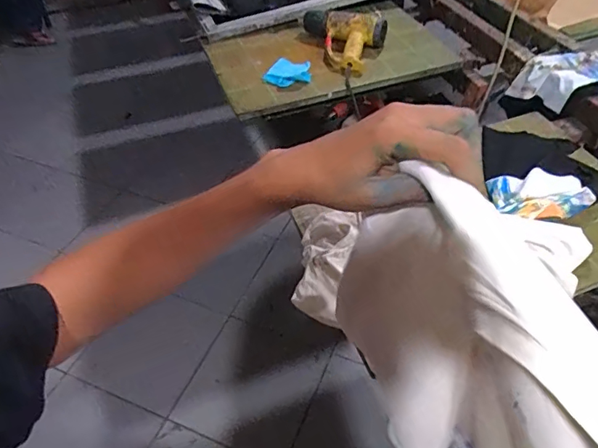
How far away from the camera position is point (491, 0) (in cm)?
127.6

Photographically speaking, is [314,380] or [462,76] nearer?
[462,76]

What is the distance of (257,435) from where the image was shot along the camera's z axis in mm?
1455

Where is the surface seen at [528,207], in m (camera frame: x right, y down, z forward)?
(0.375, -0.028, 0.757)

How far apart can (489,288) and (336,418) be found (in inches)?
52.37

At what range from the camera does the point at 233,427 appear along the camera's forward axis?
1.468m

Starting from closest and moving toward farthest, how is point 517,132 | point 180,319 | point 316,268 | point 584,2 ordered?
1. point 316,268
2. point 517,132
3. point 584,2
4. point 180,319

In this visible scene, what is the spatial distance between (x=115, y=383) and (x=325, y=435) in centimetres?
70.4

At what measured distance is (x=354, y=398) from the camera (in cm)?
146.9

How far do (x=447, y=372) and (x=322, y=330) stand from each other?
1192 millimetres

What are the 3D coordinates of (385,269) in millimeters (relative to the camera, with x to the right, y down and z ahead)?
(76, 40, 415)

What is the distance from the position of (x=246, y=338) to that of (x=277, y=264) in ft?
0.925

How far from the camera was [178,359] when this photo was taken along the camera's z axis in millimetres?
1652

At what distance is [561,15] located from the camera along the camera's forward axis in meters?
1.456

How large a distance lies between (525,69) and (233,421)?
1.266 metres

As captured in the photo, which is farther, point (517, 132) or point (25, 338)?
point (517, 132)

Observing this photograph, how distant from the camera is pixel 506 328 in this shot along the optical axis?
0.773ft

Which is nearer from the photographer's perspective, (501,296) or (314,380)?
(501,296)

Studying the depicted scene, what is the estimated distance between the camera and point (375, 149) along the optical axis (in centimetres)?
30.6

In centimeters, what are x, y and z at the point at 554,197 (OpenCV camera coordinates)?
(42.3, -4.3, 76.5)

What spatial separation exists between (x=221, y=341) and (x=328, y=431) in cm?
47.1

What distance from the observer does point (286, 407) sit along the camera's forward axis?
58.74 inches

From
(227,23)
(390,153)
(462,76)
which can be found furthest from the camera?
(227,23)
